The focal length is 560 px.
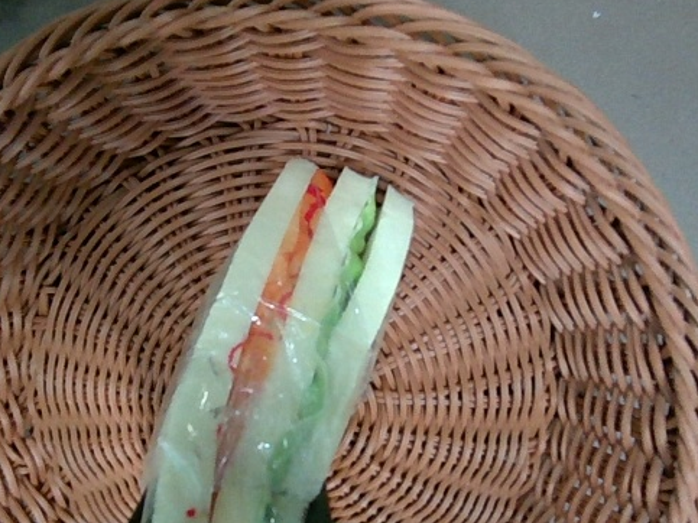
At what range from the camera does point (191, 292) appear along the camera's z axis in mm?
218

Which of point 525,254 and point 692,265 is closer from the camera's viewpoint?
point 692,265

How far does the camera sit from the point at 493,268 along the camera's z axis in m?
0.215

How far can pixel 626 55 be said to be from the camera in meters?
0.213

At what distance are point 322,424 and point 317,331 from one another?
0.026 m

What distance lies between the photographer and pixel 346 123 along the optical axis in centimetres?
20.2

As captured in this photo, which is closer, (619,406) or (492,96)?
(492,96)

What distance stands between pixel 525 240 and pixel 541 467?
9.5cm

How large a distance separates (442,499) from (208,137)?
0.172 metres

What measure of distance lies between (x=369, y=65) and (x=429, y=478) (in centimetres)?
16.0

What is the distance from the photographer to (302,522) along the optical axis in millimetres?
127

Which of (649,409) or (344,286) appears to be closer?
(344,286)

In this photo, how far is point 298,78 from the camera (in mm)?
186

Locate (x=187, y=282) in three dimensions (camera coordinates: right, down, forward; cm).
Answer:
(-6.4, 0.8, 21.8)

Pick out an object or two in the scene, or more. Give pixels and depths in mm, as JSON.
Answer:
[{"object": "sandwich", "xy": [279, 387], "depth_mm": 145}]

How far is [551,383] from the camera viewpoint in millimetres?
224

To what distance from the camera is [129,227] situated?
0.214 metres

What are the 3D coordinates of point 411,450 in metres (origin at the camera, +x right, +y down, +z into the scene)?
(0.025, 0.076, 0.226)
